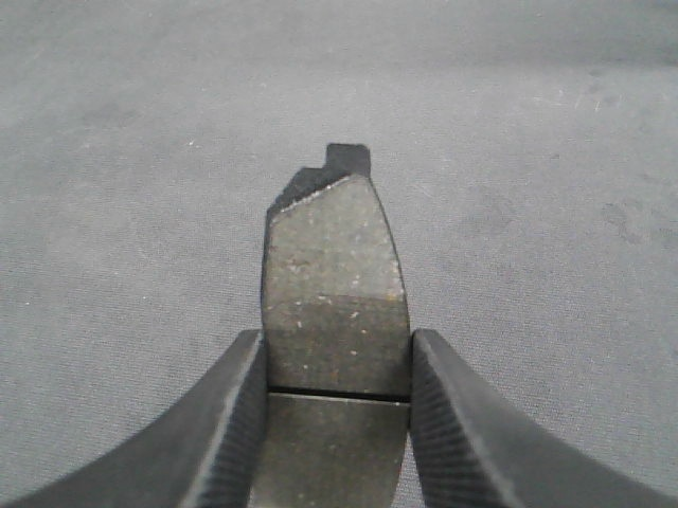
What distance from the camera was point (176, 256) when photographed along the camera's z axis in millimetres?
459

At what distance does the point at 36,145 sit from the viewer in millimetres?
582

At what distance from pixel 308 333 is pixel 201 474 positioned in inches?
2.01

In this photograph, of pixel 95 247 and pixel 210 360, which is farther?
pixel 95 247

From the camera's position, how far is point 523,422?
8.1cm

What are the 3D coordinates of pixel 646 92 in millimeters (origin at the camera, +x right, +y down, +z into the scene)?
(323, -151, 554)

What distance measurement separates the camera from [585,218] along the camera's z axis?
448 mm

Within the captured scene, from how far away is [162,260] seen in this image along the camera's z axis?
457mm

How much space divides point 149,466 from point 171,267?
1.315 ft

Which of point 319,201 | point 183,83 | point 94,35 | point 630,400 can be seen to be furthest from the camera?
point 94,35

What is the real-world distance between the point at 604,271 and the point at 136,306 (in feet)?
1.226

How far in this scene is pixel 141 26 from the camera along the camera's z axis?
29.14 inches

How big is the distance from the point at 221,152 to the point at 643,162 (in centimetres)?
40.6

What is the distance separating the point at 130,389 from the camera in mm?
382

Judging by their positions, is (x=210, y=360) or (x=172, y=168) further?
(x=172, y=168)

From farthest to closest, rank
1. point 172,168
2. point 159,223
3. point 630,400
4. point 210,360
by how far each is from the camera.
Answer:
point 172,168 → point 159,223 → point 210,360 → point 630,400

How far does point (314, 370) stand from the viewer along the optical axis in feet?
0.385

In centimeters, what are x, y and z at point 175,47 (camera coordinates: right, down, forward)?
(-21.5, -25.0, 69.6)

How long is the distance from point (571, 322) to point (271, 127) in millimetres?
352

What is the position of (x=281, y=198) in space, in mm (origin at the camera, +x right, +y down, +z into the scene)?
(-13, -9, 121)

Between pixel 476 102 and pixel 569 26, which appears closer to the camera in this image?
pixel 476 102

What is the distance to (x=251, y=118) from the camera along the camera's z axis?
0.580 meters

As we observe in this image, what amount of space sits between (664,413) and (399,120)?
1.159ft
